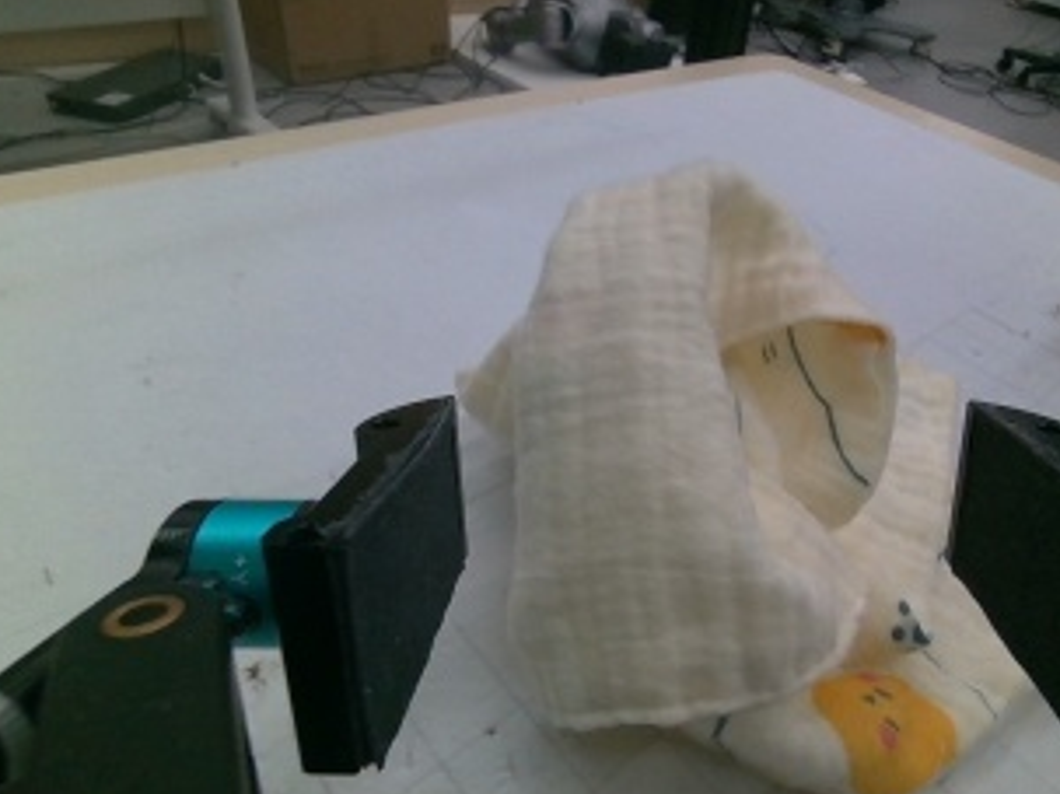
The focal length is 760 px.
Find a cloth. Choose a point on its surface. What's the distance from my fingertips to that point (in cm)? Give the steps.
Where the fingertips would meet: pixel (698, 462), depth ~ 11.4 cm
Cloth: pixel (739, 603), depth ~ 13.5 cm
Ahead = object depth - fingertip depth = 13.5 - 11.4 = 2.1 cm
Right of the fingertips ~ 0.9 cm
Down from the fingertips ~ 2.6 cm
Straight-line distance = sqrt(ahead**2 + right**2 + down**2) = sqrt(2.1**2 + 0.9**2 + 2.6**2) = 3.5 cm
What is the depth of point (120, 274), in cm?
26.7
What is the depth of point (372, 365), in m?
0.246
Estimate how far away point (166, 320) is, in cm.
25.1
